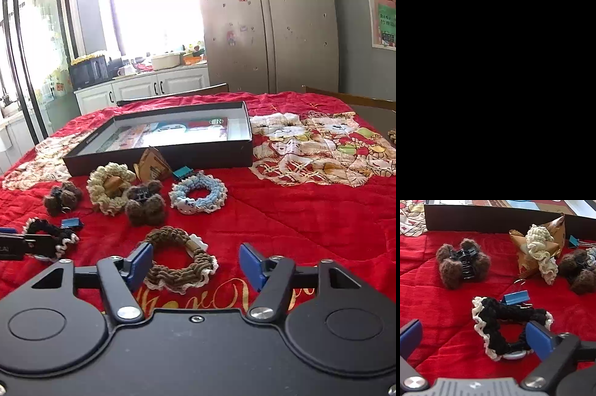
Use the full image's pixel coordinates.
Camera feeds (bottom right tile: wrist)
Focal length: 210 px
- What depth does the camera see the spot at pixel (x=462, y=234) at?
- Around 27.1 cm
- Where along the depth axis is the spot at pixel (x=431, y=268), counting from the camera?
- Around 22.0 cm
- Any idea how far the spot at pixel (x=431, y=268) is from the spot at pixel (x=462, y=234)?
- Around 7.9 cm
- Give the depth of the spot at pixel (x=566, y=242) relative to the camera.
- Around 30.5 cm
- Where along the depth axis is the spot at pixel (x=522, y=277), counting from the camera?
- Around 23.3 cm
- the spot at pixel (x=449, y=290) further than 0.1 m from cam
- Yep
